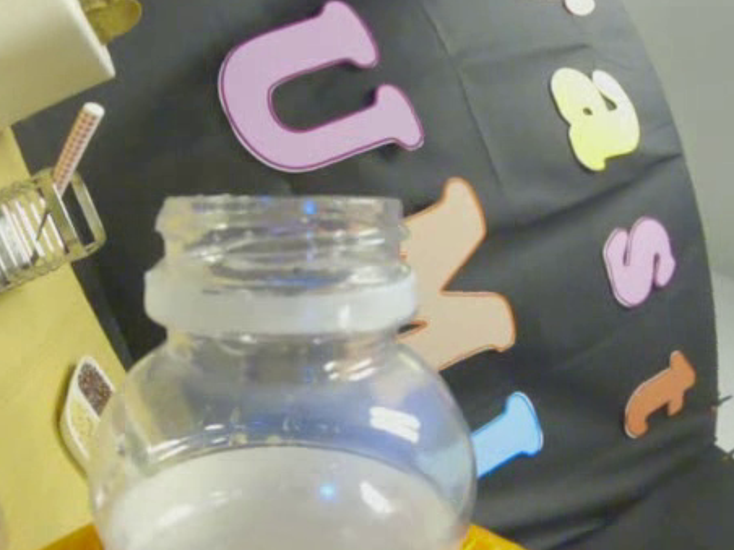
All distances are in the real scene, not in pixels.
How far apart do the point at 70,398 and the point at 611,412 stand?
3.646ft

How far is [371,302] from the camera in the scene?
7.8 centimetres

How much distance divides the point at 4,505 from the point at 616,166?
1206 millimetres

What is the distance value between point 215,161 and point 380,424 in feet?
2.504

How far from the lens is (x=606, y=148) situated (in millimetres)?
1052

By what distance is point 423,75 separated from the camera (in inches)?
34.79

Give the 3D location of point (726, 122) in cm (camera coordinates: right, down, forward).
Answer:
(98.6, -47.6, 113.7)

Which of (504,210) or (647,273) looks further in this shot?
(647,273)

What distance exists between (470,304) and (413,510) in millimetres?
871

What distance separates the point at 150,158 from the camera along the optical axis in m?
0.737

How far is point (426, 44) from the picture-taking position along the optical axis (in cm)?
88.5

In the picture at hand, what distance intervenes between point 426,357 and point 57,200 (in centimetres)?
71.0

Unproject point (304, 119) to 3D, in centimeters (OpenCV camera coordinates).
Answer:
(-9.4, -28.7, 81.6)

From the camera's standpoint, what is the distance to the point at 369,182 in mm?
854

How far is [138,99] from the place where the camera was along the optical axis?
72.5 cm

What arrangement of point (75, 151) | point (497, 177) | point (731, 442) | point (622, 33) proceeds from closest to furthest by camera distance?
1. point (75, 151)
2. point (497, 177)
3. point (622, 33)
4. point (731, 442)

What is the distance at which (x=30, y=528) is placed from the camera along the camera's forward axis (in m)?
0.205

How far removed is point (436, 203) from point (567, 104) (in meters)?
0.422

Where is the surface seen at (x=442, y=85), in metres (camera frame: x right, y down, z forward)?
(0.144, -0.390, 0.898)

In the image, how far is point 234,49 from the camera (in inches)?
30.34

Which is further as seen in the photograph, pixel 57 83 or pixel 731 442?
pixel 731 442

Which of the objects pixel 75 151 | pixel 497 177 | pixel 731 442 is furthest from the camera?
pixel 731 442

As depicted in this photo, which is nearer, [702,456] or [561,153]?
[561,153]
